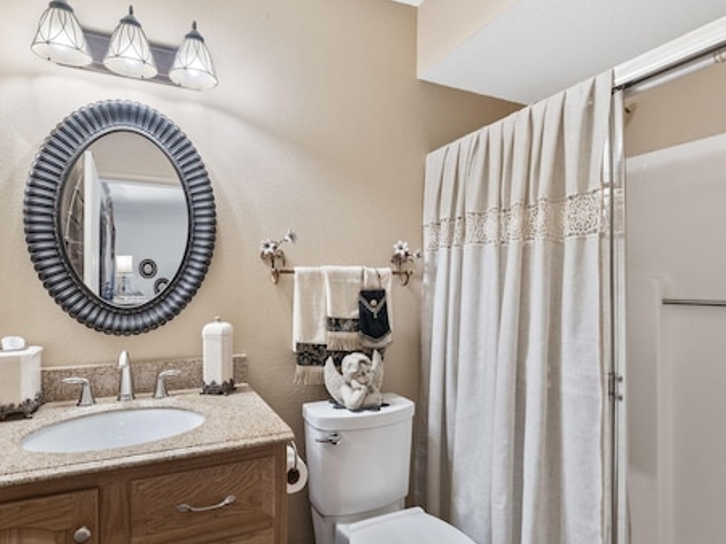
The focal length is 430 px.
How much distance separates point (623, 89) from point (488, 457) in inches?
49.3

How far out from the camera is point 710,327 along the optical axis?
1565 millimetres

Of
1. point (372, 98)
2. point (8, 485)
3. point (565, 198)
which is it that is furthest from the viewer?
point (372, 98)

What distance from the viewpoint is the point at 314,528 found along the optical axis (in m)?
1.66

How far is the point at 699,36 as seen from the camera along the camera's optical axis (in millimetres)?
1060

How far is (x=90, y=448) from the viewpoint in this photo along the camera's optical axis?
4.02 ft

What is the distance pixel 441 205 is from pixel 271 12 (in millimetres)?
1059

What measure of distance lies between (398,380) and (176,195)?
1.24 meters

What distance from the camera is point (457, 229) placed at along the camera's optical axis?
178 centimetres

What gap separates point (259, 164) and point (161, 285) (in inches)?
23.5

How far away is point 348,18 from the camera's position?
1.90 m

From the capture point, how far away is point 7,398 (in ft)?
3.82

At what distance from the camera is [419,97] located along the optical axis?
2063 mm

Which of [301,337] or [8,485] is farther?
[301,337]

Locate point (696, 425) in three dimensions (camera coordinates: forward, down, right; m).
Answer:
(1.57, 0.54, 1.17)

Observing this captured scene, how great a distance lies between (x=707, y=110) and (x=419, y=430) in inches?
68.6

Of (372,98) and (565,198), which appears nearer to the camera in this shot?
(565,198)

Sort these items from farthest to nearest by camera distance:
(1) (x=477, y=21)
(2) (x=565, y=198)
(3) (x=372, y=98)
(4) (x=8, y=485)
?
1. (3) (x=372, y=98)
2. (1) (x=477, y=21)
3. (2) (x=565, y=198)
4. (4) (x=8, y=485)

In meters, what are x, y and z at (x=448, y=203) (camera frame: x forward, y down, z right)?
(1.85, -0.29, 0.36)

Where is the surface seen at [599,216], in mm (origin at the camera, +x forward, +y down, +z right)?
(1238, -154, 656)

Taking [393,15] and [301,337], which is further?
[393,15]

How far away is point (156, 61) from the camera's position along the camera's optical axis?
1506 mm

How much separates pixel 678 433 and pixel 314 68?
6.51 feet
